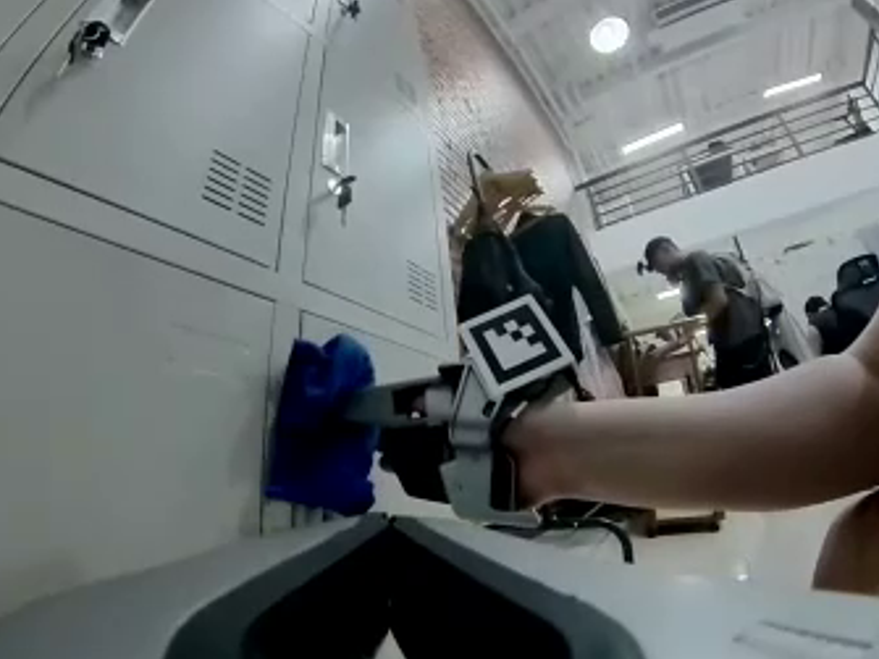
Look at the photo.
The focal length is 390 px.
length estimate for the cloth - 0.141 metres
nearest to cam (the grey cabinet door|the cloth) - the grey cabinet door
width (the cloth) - 0.082 metres
